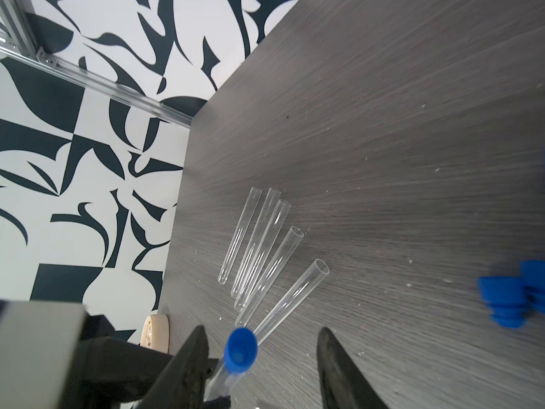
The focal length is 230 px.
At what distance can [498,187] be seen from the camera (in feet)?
0.414

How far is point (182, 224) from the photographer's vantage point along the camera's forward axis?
61.0 centimetres

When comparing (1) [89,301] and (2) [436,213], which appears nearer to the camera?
(2) [436,213]

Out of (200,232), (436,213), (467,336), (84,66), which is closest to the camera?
(467,336)

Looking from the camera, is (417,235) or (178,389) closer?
(178,389)

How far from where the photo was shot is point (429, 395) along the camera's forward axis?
13.2 centimetres

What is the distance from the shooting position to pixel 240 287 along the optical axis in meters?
0.307

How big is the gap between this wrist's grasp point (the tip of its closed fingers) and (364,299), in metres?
0.106

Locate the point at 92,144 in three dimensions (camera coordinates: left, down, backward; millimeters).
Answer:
(486, -150, -609)

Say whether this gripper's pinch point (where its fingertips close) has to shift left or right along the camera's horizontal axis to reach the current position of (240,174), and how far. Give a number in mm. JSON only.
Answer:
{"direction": "left", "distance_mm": 53}

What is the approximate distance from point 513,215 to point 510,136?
0.134 ft

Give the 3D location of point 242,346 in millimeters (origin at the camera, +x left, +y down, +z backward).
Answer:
(14, 62, -106)

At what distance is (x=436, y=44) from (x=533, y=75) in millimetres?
66

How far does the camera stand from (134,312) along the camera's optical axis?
0.655 m

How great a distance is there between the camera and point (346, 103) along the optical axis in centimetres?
22.7

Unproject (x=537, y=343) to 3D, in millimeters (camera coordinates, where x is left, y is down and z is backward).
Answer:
(-120, 58, -105)

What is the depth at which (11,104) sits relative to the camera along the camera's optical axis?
520mm

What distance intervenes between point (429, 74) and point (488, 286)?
13.8cm

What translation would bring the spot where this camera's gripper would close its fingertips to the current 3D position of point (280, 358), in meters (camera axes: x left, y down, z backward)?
(-0.008, 0.092, -0.134)

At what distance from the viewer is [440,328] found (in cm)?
13.4

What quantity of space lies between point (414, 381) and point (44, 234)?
758 mm

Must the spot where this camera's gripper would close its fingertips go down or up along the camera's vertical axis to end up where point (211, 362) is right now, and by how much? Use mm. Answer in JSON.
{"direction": "down", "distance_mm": 48}

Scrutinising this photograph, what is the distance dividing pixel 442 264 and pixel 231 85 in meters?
0.502

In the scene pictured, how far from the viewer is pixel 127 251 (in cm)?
65.0

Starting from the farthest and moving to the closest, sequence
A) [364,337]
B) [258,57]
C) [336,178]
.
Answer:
[258,57] > [336,178] > [364,337]

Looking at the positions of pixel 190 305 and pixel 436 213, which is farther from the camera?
pixel 190 305

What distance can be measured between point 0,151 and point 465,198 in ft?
2.709
